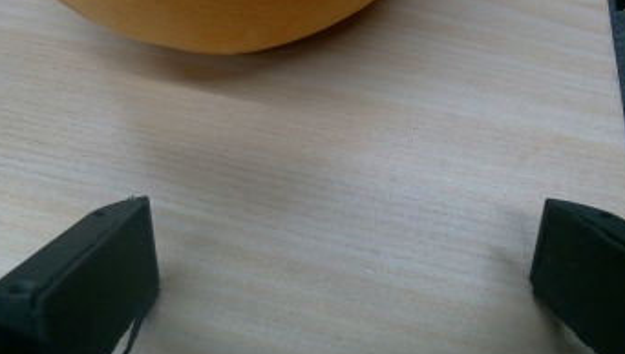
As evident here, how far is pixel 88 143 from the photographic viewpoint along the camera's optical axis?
0.386 ft

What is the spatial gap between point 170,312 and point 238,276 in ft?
0.059

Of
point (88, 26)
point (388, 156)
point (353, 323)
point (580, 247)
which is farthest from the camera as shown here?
point (88, 26)

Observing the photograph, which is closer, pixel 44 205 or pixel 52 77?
pixel 44 205

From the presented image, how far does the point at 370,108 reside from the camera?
0.124 m

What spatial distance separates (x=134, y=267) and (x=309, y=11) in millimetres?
75

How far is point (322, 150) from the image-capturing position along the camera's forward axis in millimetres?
117

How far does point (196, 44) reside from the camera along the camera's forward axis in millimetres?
110

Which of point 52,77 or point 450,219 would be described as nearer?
point 450,219

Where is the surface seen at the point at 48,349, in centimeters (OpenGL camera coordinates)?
(-3.6, -2.4, -5.3)

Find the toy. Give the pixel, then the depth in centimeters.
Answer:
(216,4), 9.3 centimeters

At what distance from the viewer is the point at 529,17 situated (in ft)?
0.475

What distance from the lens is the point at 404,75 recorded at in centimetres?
13.1

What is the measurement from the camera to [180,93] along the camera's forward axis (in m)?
0.127

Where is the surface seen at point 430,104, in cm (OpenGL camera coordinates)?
(3.7, 2.3, -12.5)

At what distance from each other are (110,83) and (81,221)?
7.4cm

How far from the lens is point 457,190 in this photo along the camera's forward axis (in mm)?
111

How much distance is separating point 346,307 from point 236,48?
0.249 ft
